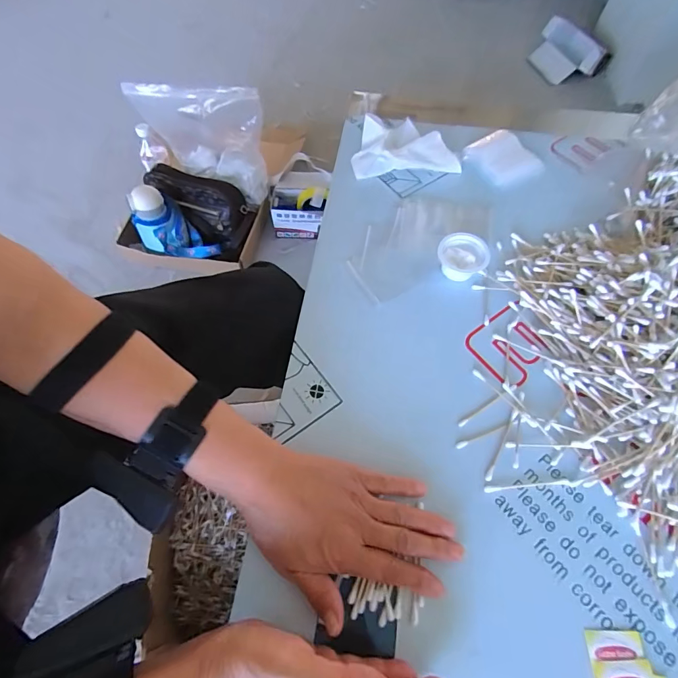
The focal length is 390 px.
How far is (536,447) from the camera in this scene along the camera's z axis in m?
0.354

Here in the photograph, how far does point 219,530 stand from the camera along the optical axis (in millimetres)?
653

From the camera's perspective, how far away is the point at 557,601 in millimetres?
303

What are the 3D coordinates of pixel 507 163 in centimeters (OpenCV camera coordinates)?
(22.0, -22.9, 51.6)

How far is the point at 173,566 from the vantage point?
2.100 feet

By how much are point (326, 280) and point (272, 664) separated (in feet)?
1.095

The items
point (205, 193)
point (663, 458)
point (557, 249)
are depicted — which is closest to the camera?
point (663, 458)

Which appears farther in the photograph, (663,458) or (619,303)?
(619,303)

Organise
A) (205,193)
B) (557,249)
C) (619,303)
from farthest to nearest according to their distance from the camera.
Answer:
(205,193)
(557,249)
(619,303)

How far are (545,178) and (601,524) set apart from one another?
41.7 centimetres

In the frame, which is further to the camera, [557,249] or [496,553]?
[557,249]

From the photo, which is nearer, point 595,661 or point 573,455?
point 595,661

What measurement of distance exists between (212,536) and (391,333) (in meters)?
0.485

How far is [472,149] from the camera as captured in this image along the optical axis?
0.528 meters

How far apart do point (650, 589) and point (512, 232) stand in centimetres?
35.9

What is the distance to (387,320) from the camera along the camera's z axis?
0.422 m

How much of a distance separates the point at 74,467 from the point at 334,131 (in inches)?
46.24

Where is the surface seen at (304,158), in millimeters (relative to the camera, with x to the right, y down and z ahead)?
(-96, -500, 1096)

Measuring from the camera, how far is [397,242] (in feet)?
1.527

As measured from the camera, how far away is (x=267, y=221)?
42.68 inches

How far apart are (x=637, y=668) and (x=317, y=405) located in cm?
30.6

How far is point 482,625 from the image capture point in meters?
0.298

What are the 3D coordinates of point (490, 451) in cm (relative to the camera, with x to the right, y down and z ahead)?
(13.5, 10.1, 35.3)
